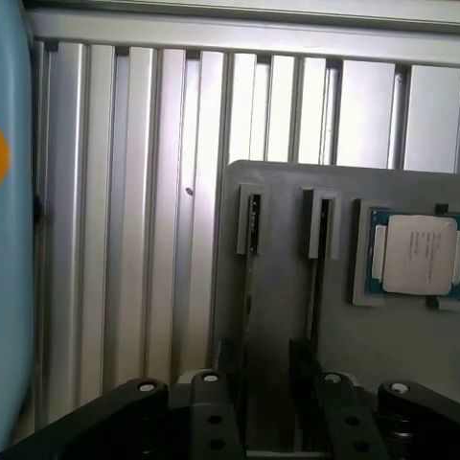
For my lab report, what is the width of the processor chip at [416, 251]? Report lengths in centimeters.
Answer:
Probably around 3.7 centimeters.
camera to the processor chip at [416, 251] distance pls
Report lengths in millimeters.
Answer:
Somewhere near 199 millimeters.
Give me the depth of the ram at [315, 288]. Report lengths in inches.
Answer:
The camera is 8.0 inches from the ram at [315, 288].
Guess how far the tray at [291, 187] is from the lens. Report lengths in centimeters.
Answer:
Around 21.0 centimeters.
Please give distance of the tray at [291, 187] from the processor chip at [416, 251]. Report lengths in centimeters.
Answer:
~7.4 centimeters
